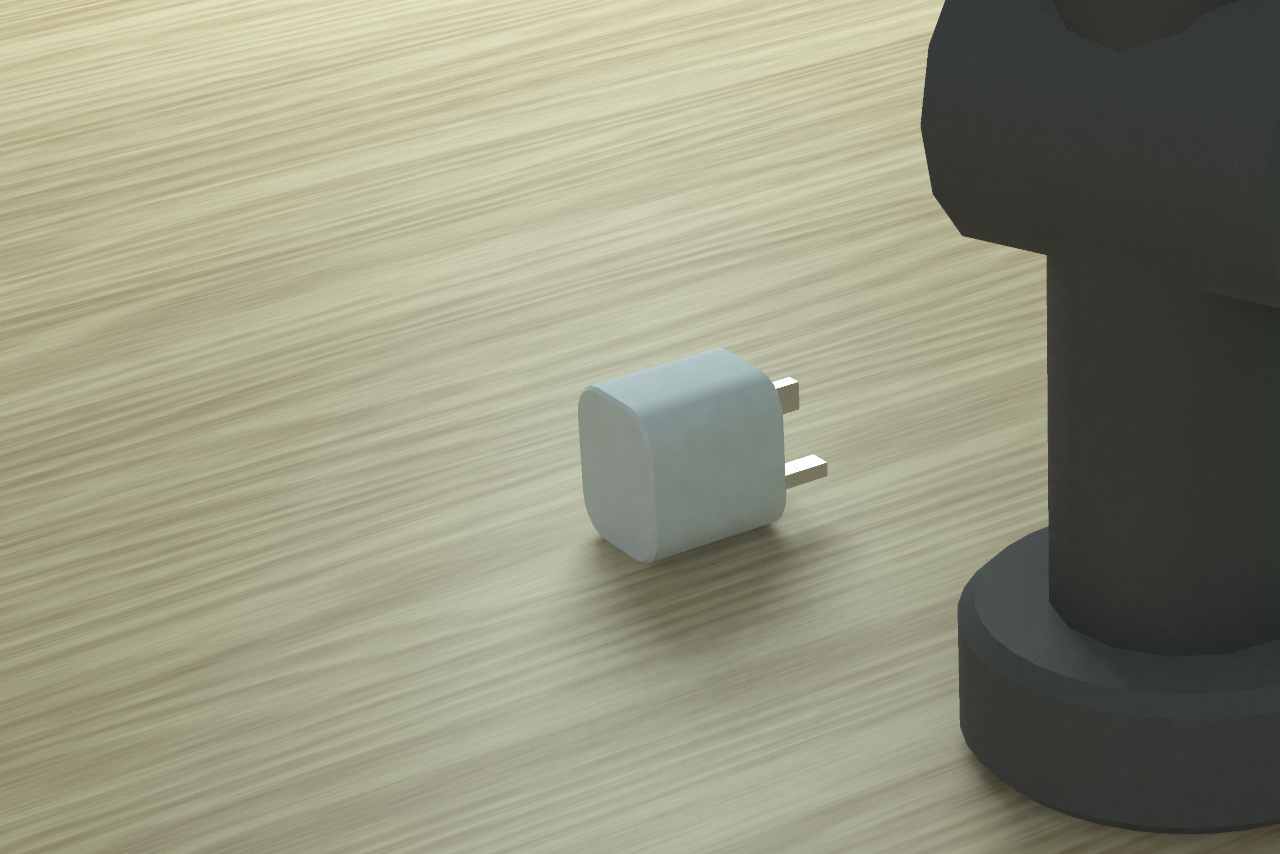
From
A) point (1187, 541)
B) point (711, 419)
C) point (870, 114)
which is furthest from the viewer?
point (870, 114)

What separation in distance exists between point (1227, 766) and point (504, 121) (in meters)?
0.532

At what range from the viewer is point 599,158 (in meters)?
1.177

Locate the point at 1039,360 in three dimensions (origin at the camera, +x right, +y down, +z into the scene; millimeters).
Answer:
(115, -19, 1001)

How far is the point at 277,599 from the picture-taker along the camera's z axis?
889 mm

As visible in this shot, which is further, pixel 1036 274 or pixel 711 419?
pixel 1036 274

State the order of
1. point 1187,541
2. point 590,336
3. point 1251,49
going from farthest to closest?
point 590,336 > point 1187,541 > point 1251,49

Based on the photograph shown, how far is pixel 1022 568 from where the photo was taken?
0.804 m

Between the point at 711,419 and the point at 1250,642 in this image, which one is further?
the point at 711,419

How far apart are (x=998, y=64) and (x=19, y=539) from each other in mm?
335

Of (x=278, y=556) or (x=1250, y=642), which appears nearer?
(x=1250, y=642)

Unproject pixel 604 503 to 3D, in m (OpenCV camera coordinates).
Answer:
(-0.009, 0.020, 0.903)

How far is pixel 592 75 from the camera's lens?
49.53 inches

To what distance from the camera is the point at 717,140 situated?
3.895 ft

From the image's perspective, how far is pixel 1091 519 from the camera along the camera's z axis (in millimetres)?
759

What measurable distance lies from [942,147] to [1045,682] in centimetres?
12.0

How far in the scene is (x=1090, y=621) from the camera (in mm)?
770

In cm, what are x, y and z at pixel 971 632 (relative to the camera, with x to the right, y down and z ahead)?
(7.5, 4.6, 78.2)

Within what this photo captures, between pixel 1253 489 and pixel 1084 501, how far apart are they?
0.121 ft

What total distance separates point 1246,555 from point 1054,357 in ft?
0.196

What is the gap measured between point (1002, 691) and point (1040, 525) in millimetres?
141

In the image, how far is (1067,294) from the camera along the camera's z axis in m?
0.743

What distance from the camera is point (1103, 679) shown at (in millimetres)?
754
